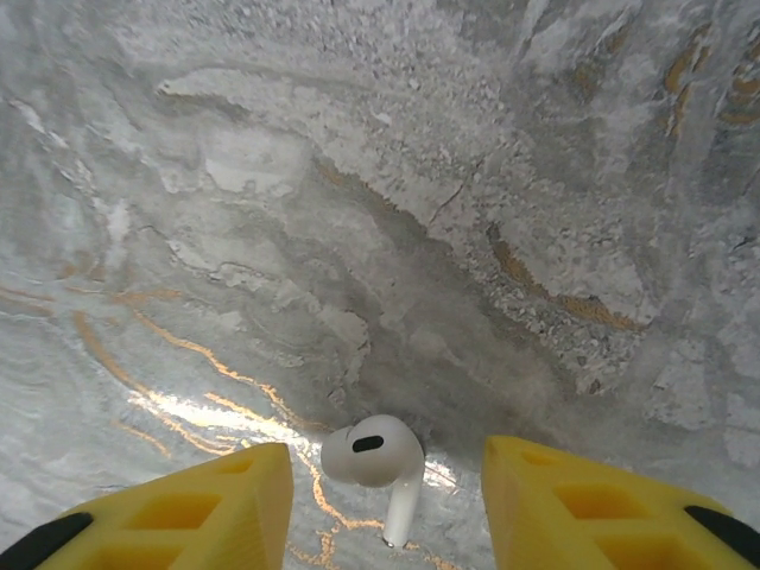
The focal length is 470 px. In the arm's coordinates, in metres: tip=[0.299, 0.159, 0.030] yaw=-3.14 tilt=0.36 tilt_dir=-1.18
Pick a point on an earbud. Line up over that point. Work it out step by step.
Earbud: pixel (378, 451)
Spot straight below the gripper: (389, 450)
Offset right in the picture ≈ -0.003 m
Offset up in the picture ≈ 0.000 m
Picture right, in the arm's axes = (cos(yaw), sin(yaw)) = (cos(-3.14), sin(-3.14)) = (-1.000, -0.002)
Picture up, in the arm's axes = (-sin(yaw), cos(yaw)) = (0.002, -1.000)
Move = offset right × picture right + offset up × picture up = -0.003 × (-1.000, -0.002) + 0.000 × (0.002, -1.000) = (0.003, 0.000) m
Target = tip + move = (0.299, 0.159) + (0.003, 0.000) = (0.302, 0.159) m
Distance to move = √(0.003² + 0.000²) = 0.003 m
Already lined up (within 0.02 m)? 0.003 < 0.02, so yes
